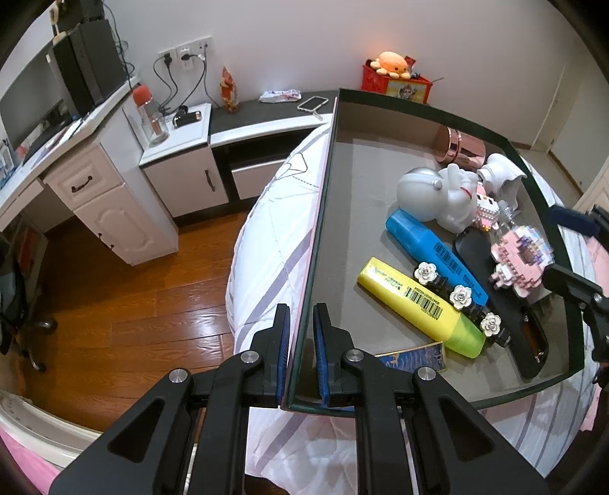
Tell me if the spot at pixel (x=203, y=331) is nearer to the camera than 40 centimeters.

no

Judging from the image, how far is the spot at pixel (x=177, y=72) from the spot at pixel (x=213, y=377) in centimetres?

118.8

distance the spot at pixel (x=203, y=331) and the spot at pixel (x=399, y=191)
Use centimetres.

89.5

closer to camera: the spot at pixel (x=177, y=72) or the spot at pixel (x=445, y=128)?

spot at pixel (x=445, y=128)

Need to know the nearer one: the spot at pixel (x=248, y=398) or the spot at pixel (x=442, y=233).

spot at pixel (x=248, y=398)

